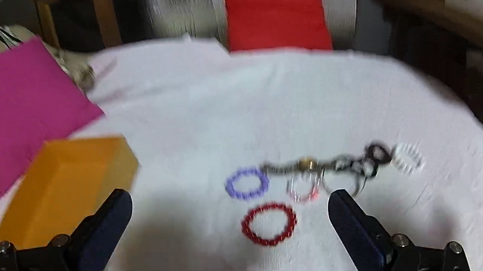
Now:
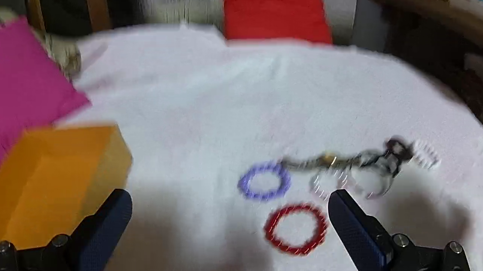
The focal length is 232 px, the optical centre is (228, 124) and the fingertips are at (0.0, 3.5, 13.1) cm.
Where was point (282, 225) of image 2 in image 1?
[257, 220]
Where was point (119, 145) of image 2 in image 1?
[126, 153]
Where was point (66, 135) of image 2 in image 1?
[80, 144]
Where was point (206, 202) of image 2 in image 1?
[197, 203]
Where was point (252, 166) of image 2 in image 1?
[238, 170]
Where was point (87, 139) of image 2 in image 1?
[99, 148]
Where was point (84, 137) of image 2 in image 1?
[96, 146]
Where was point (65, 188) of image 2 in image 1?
[81, 191]
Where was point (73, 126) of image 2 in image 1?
[87, 137]
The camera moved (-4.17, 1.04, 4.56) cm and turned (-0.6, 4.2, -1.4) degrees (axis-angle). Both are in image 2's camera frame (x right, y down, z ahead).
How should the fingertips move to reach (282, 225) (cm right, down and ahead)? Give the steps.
Same point in image 1: (257, 220)
Lens distortion: significant, but it mostly cancels in the depth
Without the rotation = (257, 220) rotated by (0.6, -4.2, 1.4) degrees = (237, 217)
Shift in x = 237 - 282 = -45 px
Pixels from centre = 237 - 228 = 9 px
Depth = (focal length × move right - pixels from centre × move ahead) / shift = (232 × (-4.17) - 9 × 4.56) / (-45) = (-967.44 - 41.04) / (-45) = -1008.48 / (-45) = 22.4 cm
Right of the camera ≈ 5.8 cm
Down from the camera ≈ 10.6 cm
From the fingertips = (right, down, depth) - fingertips = (5.8, 10.6, 22.4) - (0.0, 3.5, 13.1) = (5.8, 7.1, 9.3) cm
Between the fingers? no
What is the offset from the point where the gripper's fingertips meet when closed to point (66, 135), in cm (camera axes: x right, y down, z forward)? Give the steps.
Same point in image 1: (80, 144)
Lens distortion: too large to triangulate
Depth by eye ≈ 27.0 cm
Right of the camera ≈ -23.0 cm
Down from the camera ≈ 1.5 cm
From the fingertips = (right, down, depth) - fingertips = (-23.0, 1.5, 27.0) - (0.0, 3.5, 13.1) = (-23.0, -2.0, 13.9) cm
Between the fingers? no
